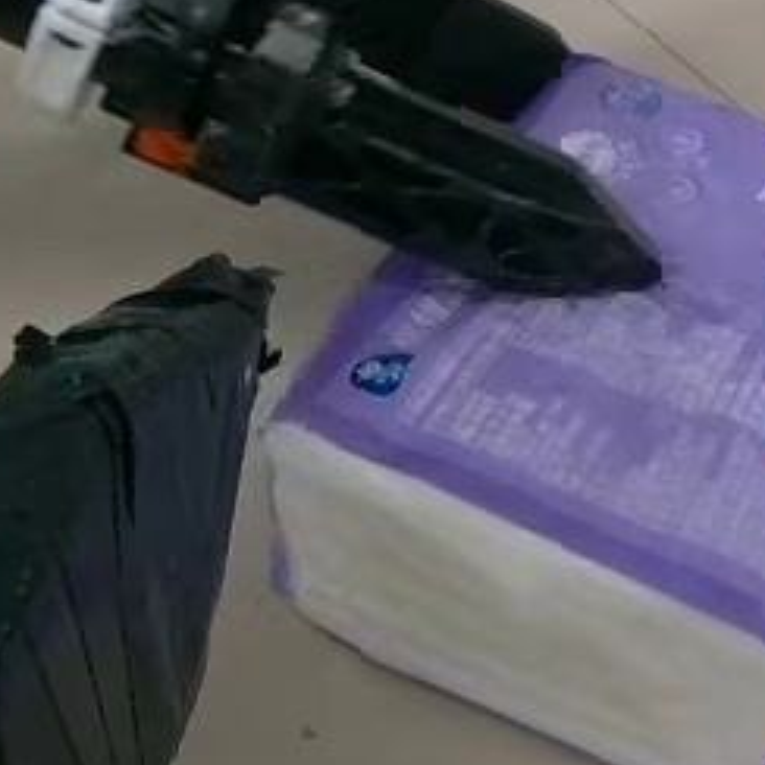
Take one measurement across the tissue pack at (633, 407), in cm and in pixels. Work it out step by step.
Actual size ≈ 11.9 cm
Endpoints: (496, 710), (762, 122)
Size in the image = sqrt((762 - 496)^2 + (710 - 122)^2) = 645 px
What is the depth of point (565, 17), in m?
0.360
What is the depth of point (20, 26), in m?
0.207
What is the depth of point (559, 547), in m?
0.177
